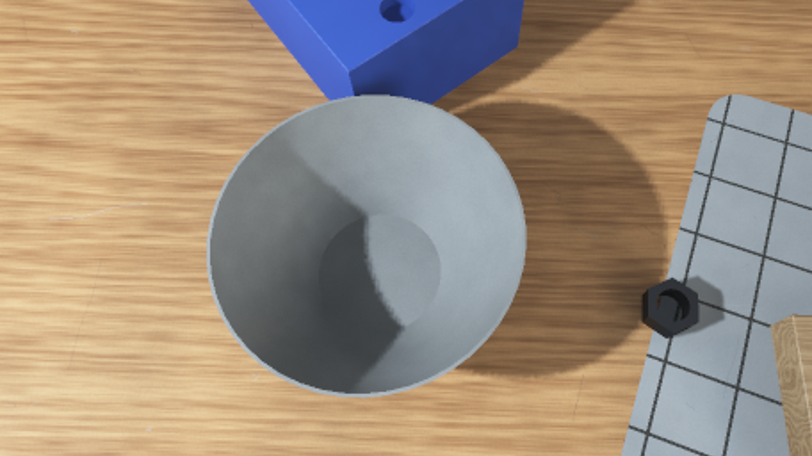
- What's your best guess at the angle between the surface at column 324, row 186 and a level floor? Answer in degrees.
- 55°
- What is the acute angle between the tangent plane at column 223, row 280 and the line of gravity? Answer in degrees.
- 23°
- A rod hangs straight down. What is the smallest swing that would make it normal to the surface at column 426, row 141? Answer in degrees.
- 60°
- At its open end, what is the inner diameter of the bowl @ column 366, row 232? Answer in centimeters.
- 10.7 centimetres
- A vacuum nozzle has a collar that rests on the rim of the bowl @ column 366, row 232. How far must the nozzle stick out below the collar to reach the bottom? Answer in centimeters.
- 4.7 centimetres
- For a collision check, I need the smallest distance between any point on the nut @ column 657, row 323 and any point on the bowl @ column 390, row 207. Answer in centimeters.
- 6.3 centimetres
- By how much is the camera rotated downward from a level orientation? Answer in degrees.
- 69°
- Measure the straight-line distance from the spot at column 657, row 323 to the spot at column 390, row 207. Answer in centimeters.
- 11.5 centimetres
